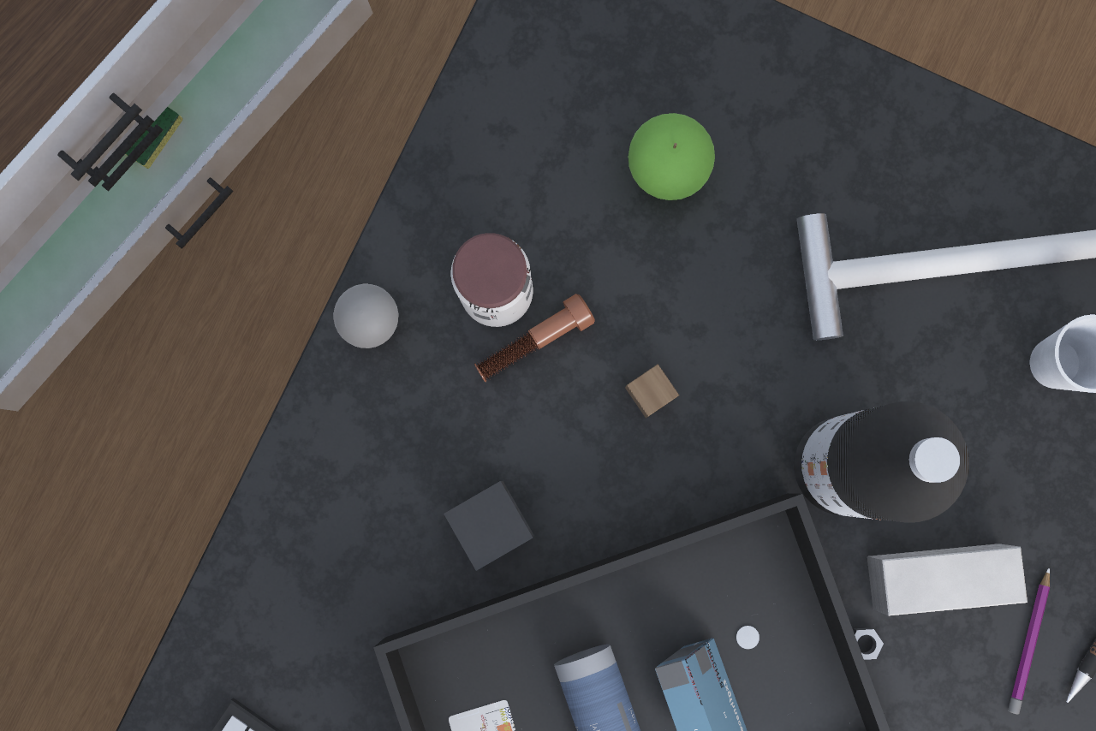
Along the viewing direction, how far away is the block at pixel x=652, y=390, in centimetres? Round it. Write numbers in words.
One hundred twenty-one centimetres.
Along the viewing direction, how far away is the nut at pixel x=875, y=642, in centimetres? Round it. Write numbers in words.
One hundred twenty-one centimetres.
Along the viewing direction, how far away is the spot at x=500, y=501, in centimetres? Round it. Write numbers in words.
One hundred eighteen centimetres.
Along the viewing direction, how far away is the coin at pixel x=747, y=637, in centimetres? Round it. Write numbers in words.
One hundred twenty-two centimetres.
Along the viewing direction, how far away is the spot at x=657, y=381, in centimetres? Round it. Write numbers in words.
One hundred twenty-one centimetres.
